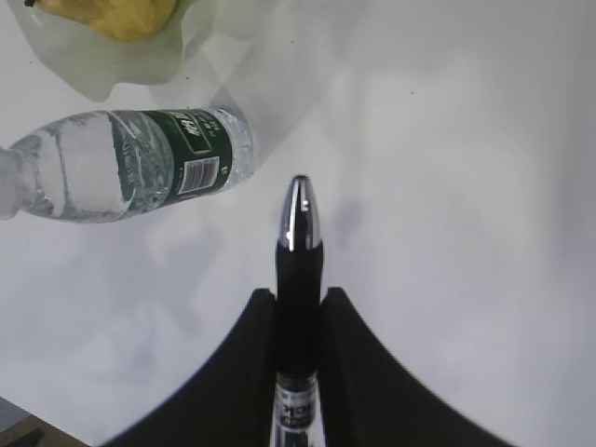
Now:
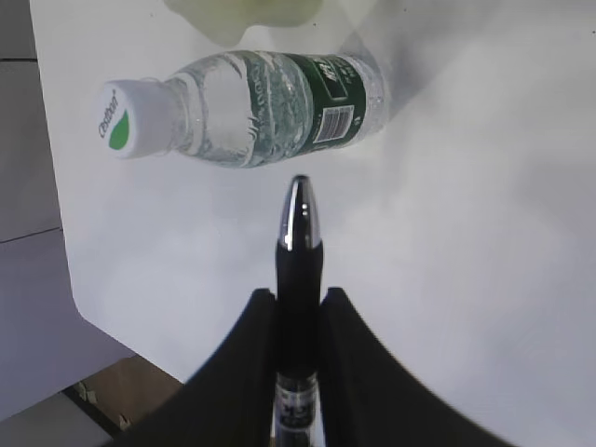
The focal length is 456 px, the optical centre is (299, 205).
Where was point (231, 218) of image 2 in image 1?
[120, 264]
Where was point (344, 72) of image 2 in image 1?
[207, 126]
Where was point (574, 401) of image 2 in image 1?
hidden
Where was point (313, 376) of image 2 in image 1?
on the gripper
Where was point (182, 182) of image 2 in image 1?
[69, 230]
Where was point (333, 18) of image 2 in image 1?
[203, 73]
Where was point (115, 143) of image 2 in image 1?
out of view
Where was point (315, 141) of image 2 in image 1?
[179, 192]
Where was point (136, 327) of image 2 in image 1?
[27, 385]
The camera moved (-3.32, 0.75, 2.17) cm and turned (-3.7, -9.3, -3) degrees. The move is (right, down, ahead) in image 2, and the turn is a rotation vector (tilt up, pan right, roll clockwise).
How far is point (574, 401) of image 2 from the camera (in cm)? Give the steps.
In image 1: hidden, so can't triangulate
Depth by eye ≈ 26.6 cm
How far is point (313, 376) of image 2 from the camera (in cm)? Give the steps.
In image 1: it moves with the camera, so can't triangulate
Depth by eye ≈ 10.7 cm
